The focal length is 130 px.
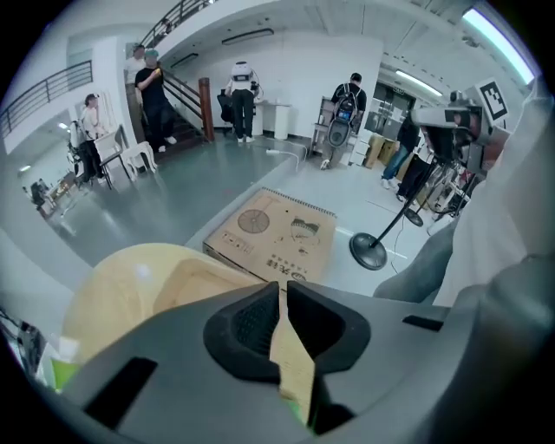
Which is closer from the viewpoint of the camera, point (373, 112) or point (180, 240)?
point (180, 240)

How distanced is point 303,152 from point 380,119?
12.261 feet

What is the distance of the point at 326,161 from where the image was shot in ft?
7.403

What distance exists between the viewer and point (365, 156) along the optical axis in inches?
106.64

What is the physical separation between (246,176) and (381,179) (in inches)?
103.51

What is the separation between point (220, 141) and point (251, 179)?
1853 millimetres

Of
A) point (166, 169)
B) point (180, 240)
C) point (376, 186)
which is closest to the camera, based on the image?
point (180, 240)

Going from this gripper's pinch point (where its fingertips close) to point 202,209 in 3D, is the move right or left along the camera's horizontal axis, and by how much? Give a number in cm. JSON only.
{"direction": "left", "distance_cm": 59.8}

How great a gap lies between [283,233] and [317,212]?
16.71 inches

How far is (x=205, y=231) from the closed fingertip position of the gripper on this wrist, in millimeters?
890

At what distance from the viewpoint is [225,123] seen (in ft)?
10.306

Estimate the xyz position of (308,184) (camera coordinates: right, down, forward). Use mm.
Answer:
(434, -519, 1861)

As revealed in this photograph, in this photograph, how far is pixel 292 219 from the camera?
3.541ft

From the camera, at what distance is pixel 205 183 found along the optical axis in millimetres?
1189

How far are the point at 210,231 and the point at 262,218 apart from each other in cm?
40.4

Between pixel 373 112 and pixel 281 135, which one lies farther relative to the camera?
pixel 373 112

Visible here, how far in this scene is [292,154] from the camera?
6.359 feet

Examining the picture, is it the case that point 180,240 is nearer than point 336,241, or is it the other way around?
point 180,240

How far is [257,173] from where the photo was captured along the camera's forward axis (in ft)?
4.585

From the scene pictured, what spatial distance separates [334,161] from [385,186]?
1155 millimetres

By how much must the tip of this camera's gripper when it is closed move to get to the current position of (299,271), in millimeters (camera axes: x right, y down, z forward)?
(122, 275, 670)

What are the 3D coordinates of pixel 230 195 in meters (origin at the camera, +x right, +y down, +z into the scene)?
(-0.415, -0.205, 1.071)

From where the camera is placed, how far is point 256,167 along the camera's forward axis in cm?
148.7

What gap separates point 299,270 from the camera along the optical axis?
2.581 feet

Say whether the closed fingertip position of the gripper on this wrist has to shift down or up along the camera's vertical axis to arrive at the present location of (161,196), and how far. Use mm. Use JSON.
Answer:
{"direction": "up", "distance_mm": 279}

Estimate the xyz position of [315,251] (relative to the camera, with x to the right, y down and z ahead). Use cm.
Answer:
(25.9, 22.5, 89.8)

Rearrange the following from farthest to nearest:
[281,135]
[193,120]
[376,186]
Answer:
[193,120], [281,135], [376,186]
